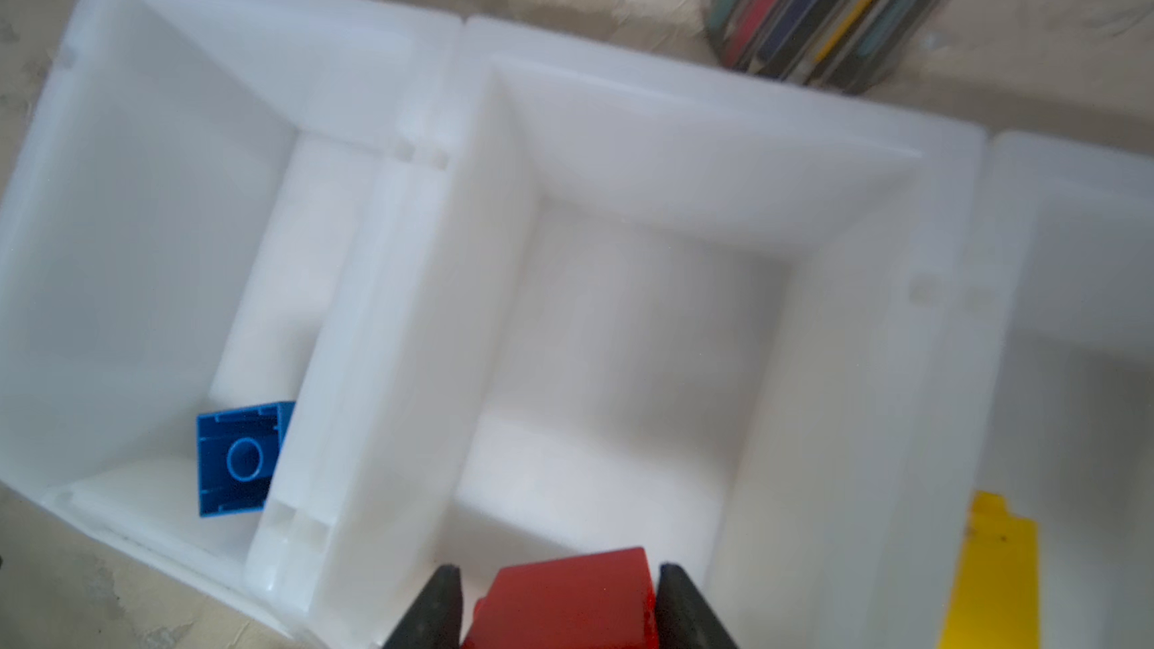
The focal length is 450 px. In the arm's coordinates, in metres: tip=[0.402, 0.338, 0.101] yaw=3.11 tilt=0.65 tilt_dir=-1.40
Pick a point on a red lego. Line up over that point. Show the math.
Red lego: at (563, 639)
Going straight down, the gripper lands at: (554, 598)
Offset right in the picture ≈ 0.003 m
Offset up in the picture ≈ -0.003 m
Picture right, in the arm's axes = (cos(yaw), sin(yaw)) = (cos(3.11), sin(3.11)) = (-1.000, 0.032)
Picture up, in the arm's axes = (-sin(yaw), cos(yaw)) = (-0.032, -1.000)
Move = offset right × picture right + offset up × picture up = 0.003 × (-1.000, 0.032) + (-0.003) × (-0.032, -1.000) = (-0.003, 0.003) m
Target = tip + move = (0.402, 0.338) + (-0.003, 0.003) = (0.399, 0.341) m
Length of the move = √((-0.003)² + 0.003²) = 0.004 m
Lined up already (within 0.02 m)? 0.004 < 0.02, so yes
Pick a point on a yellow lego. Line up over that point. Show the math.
Yellow lego: at (989, 597)
Going straight down, the gripper lands at: (554, 598)
Offset right in the picture ≈ 0.111 m
Offset up in the picture ≈ -0.010 m
Picture right, in the arm's axes = (cos(yaw), sin(yaw)) = (cos(3.11), sin(3.11)) = (-1.000, 0.032)
Picture up, in the arm's axes = (-sin(yaw), cos(yaw)) = (-0.032, -1.000)
Move = offset right × picture right + offset up × picture up = 0.111 × (-1.000, 0.032) + (-0.010) × (-0.032, -1.000) = (-0.111, 0.014) m
Target = tip + move = (0.402, 0.338) + (-0.111, 0.014) = (0.291, 0.352) m
Length of the move = √((-0.111)² + 0.014²) = 0.112 m
Lined up already (within 0.02 m)? 0.112 ≥ 0.02, so no
